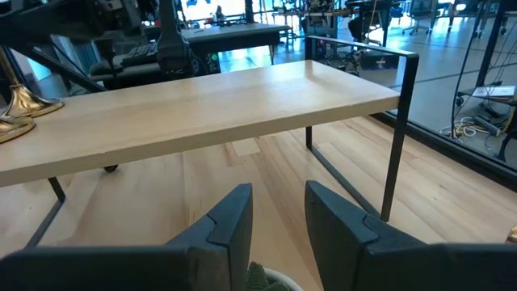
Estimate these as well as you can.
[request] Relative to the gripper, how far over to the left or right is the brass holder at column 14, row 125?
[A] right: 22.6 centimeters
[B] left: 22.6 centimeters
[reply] B
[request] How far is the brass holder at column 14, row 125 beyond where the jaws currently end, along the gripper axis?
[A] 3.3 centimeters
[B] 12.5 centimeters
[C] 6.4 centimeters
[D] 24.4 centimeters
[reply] B
